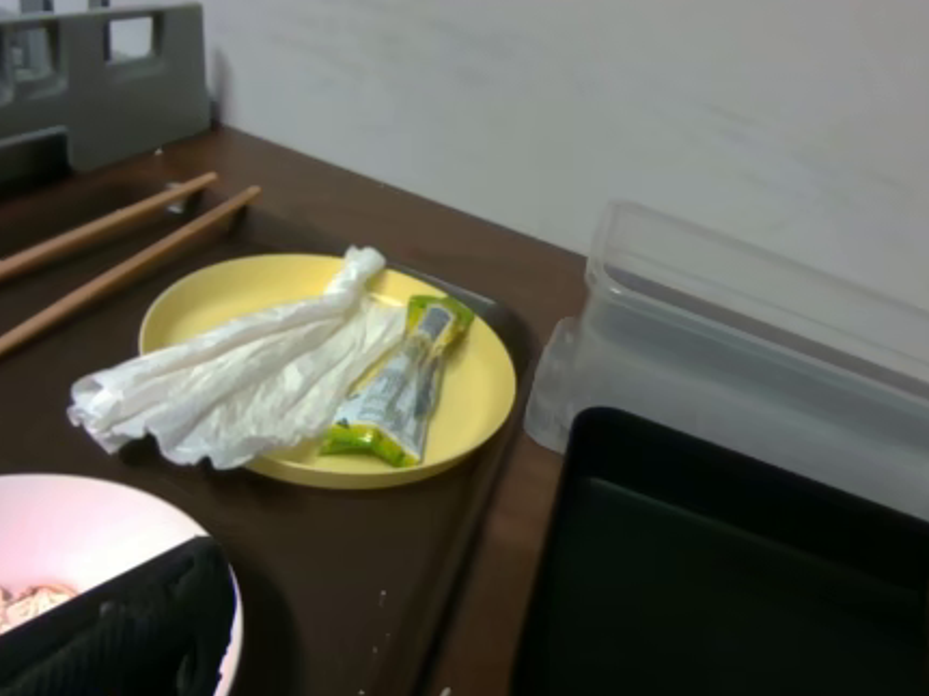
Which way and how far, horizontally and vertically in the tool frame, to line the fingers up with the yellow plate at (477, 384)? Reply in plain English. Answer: In gripper coordinates, pointing the fingers straight at the yellow plate at (477, 384) calls for a shift of 2.0in to the left and 4.2in down.
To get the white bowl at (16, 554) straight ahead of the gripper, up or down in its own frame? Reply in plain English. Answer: In gripper coordinates, the vertical direction toward the white bowl at (16, 554) is down.
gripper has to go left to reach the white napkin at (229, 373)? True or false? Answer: true
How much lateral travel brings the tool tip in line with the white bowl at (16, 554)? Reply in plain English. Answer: My estimate is 6.9in to the left.
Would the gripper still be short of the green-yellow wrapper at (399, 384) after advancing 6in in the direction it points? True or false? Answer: true
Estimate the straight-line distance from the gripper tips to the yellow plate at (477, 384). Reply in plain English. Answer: The yellow plate at (477, 384) is 11.6in away.
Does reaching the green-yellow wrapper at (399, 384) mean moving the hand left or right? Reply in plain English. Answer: For the green-yellow wrapper at (399, 384), it's left.
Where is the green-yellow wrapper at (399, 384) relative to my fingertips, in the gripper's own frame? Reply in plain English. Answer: Go 3.3in to the left, 3.5in down and 9.2in forward.
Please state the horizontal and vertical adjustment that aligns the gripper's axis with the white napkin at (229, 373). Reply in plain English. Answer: To center the white napkin at (229, 373) on the tool axis, the gripper moves 5.8in to the left and 2.5in down.
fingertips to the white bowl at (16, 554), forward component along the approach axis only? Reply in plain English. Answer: I'd say 3.9in.
